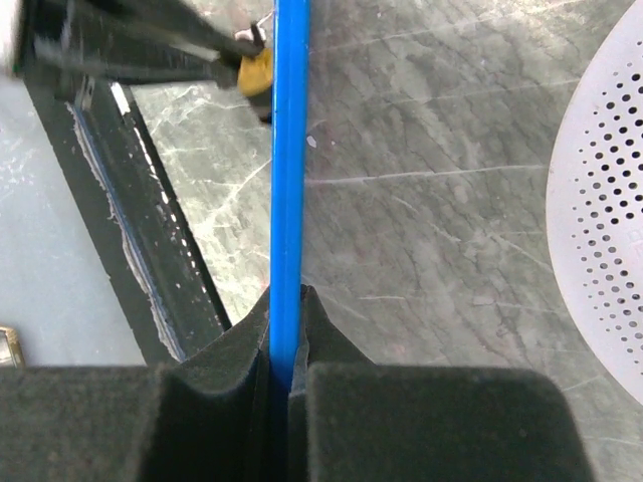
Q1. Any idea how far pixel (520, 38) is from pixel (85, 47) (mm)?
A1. Close to 193 millimeters.

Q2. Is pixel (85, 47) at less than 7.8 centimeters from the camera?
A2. Nope

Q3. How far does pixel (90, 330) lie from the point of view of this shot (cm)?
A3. Roughly 45.3 centimeters from the viewpoint.

